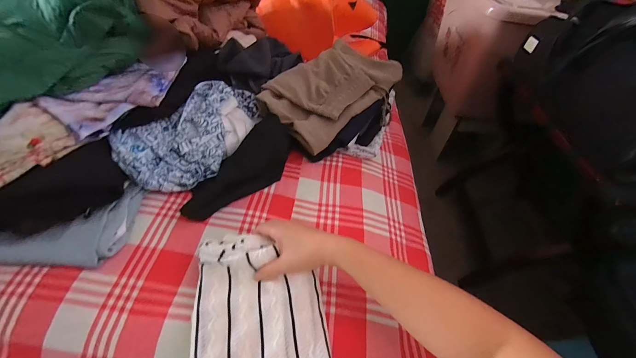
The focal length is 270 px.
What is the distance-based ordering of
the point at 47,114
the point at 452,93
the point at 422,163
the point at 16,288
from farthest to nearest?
the point at 422,163
the point at 452,93
the point at 47,114
the point at 16,288

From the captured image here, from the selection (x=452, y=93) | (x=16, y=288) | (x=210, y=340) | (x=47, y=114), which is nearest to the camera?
(x=210, y=340)

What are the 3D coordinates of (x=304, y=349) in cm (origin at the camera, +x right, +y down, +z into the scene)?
(-1.7, 21.5, 34.2)

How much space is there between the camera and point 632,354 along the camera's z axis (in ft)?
1.53

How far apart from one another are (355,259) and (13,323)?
46.8 centimetres

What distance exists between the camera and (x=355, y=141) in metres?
0.64

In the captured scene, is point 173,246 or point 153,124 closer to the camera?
point 173,246

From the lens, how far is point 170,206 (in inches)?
19.24

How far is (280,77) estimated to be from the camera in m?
0.63

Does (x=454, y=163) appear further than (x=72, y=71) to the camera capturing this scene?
Yes

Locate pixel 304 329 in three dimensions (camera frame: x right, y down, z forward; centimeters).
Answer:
(-1.7, 19.7, 35.4)

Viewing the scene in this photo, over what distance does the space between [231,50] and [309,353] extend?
0.66 m

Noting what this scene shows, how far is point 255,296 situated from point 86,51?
54.6 centimetres

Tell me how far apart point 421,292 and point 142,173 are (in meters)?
0.48

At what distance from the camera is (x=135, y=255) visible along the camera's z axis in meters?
0.42

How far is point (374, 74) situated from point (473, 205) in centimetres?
70.0

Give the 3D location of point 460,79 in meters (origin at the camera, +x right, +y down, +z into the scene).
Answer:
(0.586, -0.407, 1.112)

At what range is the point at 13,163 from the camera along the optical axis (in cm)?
41.2

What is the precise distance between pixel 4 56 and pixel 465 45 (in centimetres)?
130.2

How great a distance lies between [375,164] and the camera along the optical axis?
647 mm

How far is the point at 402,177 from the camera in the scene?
2.148ft

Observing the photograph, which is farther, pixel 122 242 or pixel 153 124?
pixel 153 124

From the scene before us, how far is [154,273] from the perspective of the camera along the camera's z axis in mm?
408
